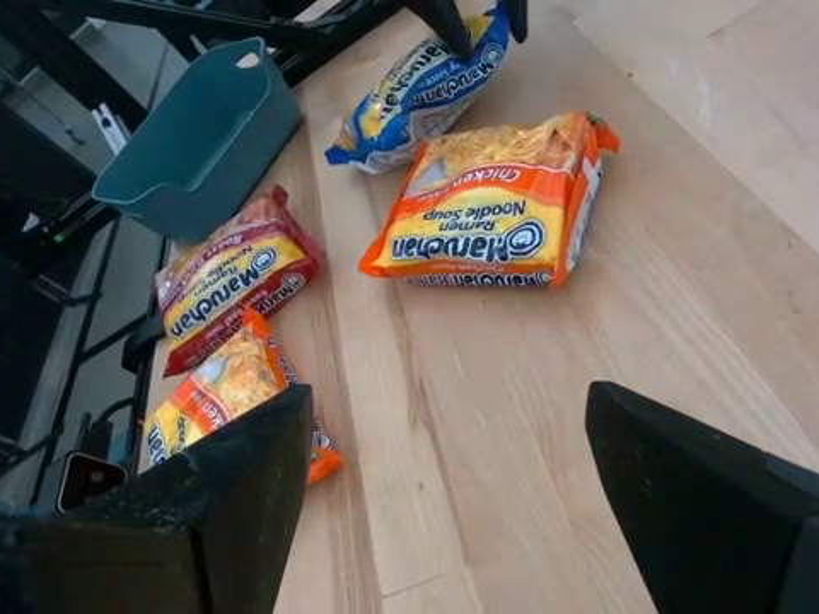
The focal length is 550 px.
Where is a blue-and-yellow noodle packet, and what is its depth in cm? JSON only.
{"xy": [429, 87], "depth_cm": 35.7}
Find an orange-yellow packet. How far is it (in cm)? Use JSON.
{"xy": [243, 376], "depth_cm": 33.5}
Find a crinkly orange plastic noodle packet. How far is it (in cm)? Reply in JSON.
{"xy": [488, 215], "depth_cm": 29.7}
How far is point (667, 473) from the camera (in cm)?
7.9
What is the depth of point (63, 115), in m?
4.412
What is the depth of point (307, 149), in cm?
51.7
